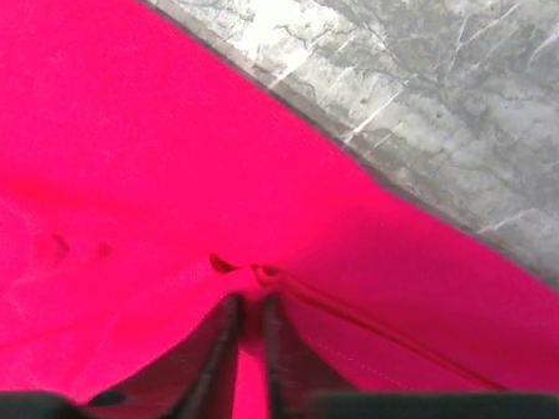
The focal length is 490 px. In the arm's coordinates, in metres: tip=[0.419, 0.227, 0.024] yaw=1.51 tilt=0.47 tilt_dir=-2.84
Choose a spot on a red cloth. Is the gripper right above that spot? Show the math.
Red cloth: pixel (75, 180)
Going straight down, the gripper lands at: (250, 308)
Gap right in the picture ≈ -0.049 m
Gap up in the picture ≈ 0.039 m
Picture right, in the arm's axes = (cos(yaw), sin(yaw)) = (cos(1.51), sin(1.51)) = (0.061, 0.998)
Picture up, in the arm's axes = (-sin(yaw), cos(yaw)) = (-0.998, 0.061)
Move = gap right × picture right + gap up × picture up = -0.049 × (0.061, 0.998) + 0.039 × (-0.998, 0.061) = (-0.042, -0.047) m
Goal = tip + move = (0.419, 0.227) + (-0.042, -0.047) = (0.377, 0.180) m
Length of the move = √((-0.042)² + (-0.047)²) = 0.063 m
Lined up (within 0.02 m)? 0.063 ≥ 0.02, so no
